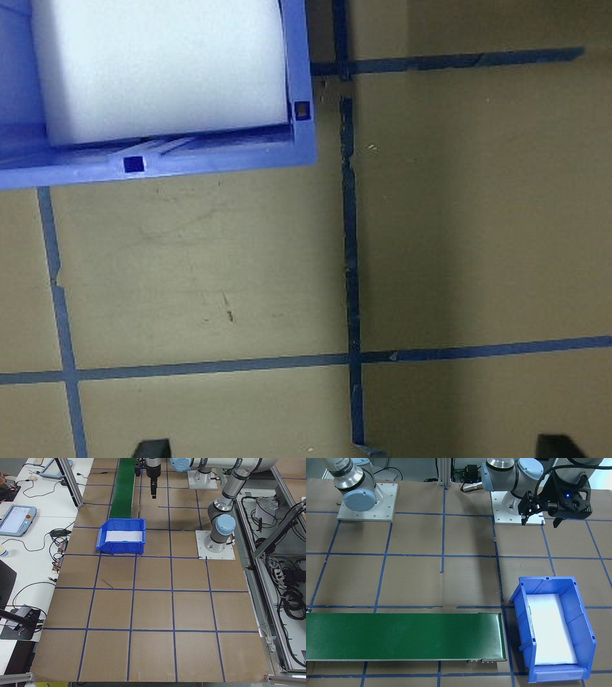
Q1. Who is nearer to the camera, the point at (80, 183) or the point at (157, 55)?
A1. the point at (80, 183)

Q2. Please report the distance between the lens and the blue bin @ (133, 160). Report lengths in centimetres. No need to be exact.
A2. around 33cm

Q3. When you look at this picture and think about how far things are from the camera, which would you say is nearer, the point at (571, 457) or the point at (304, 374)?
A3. the point at (571, 457)

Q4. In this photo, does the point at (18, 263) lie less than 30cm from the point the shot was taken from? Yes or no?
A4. no

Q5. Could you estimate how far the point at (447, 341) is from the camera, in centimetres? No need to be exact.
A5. around 50cm

